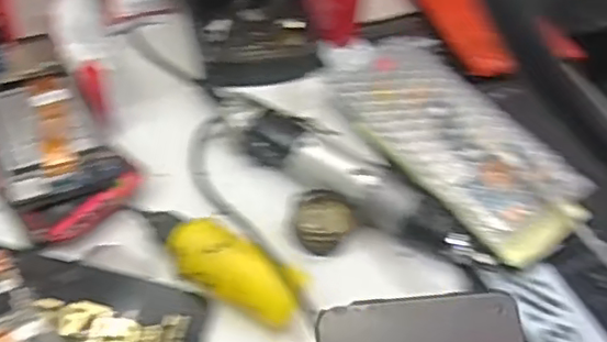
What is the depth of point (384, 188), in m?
0.427
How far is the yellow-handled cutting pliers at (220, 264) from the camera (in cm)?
39.9
